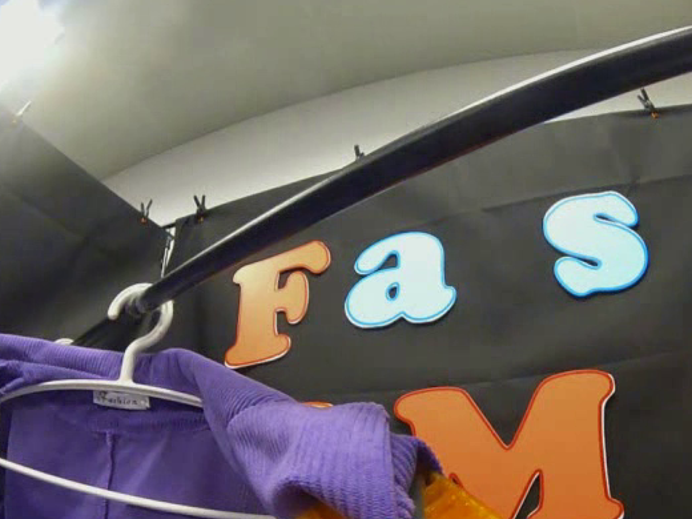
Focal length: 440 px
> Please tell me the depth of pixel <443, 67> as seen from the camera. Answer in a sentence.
I'd say 1872 millimetres.
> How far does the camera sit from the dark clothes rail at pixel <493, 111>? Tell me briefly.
About 147 millimetres.
